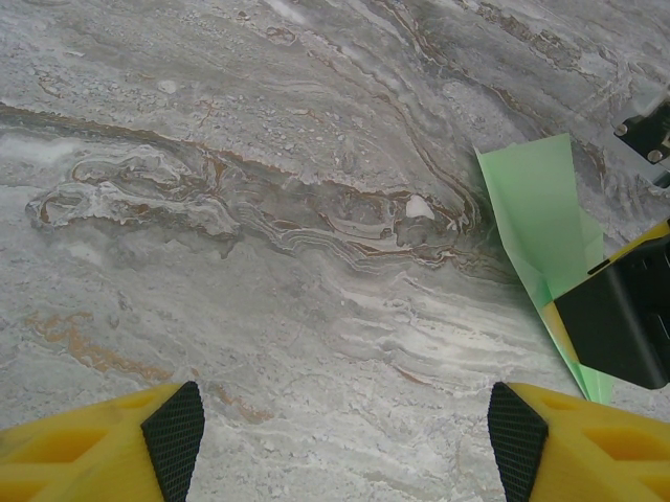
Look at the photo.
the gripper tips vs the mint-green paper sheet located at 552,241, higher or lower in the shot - Lower.
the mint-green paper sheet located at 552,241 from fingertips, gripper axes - Right: 0.15 metres, down: 0.05 metres and forward: 0.20 metres.
